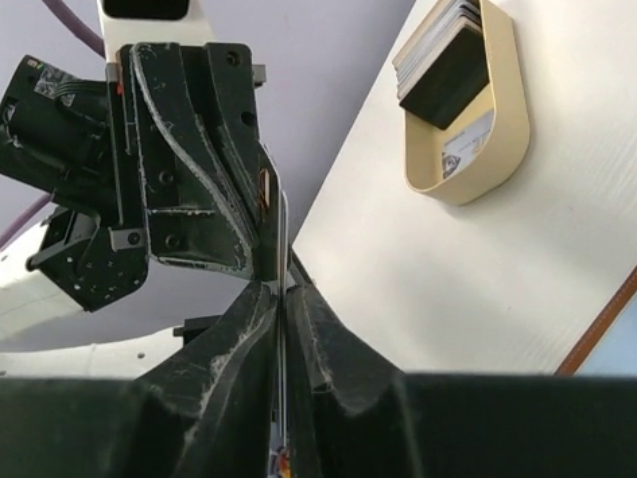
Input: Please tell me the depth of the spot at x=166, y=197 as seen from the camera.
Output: About 0.220 m.
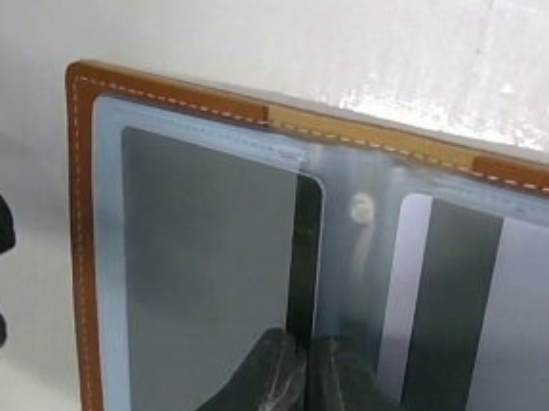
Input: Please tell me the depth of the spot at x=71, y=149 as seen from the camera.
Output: About 0.179 m.
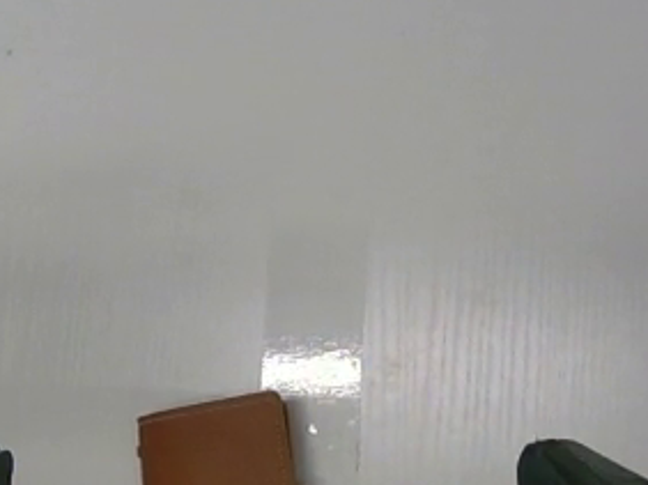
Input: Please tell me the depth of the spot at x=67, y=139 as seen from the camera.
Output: About 0.477 m.
